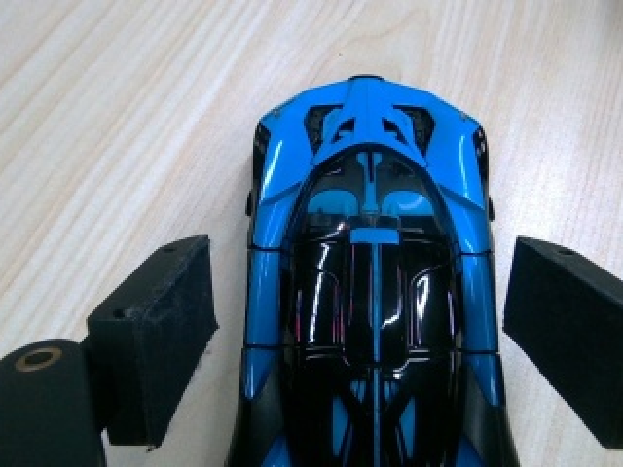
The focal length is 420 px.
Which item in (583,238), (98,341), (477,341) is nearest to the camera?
(98,341)

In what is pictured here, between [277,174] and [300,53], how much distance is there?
6.8cm

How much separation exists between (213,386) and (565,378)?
3.57 inches

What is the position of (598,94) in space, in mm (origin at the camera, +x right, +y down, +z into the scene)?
(103, -50, 148)

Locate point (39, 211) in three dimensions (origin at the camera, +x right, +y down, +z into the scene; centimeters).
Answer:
(-9.2, -0.8, 14.5)

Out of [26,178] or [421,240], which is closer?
[421,240]

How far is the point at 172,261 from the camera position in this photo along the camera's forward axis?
83mm

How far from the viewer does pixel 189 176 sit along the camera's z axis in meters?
0.146

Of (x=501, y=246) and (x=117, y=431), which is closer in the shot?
(x=117, y=431)

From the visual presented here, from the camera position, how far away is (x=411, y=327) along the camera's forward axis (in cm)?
8.2

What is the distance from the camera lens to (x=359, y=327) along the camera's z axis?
0.269 ft

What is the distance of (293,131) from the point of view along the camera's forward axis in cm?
12.3

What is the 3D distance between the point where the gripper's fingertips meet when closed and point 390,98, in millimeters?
53

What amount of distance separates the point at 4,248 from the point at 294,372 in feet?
0.383

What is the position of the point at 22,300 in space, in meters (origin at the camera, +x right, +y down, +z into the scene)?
(-0.091, 0.021, 0.135)

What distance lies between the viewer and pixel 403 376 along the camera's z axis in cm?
8.0

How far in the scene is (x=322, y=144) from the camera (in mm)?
121

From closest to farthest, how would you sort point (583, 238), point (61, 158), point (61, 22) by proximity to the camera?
point (583, 238), point (61, 158), point (61, 22)

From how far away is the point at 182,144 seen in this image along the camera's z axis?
0.151 m

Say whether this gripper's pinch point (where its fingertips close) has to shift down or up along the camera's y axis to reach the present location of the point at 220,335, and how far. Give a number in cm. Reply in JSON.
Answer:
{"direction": "down", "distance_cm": 2.3}

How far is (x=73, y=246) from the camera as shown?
0.140 meters

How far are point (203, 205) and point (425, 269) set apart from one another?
0.081 meters

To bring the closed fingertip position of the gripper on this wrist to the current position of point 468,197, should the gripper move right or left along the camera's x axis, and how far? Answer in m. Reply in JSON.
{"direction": "right", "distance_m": 0.029}

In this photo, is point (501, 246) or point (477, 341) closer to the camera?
point (477, 341)

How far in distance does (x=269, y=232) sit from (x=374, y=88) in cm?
5.8

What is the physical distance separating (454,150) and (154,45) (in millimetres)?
123

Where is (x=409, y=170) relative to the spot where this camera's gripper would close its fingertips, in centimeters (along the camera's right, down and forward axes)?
(1.4, -2.5, 0.2)
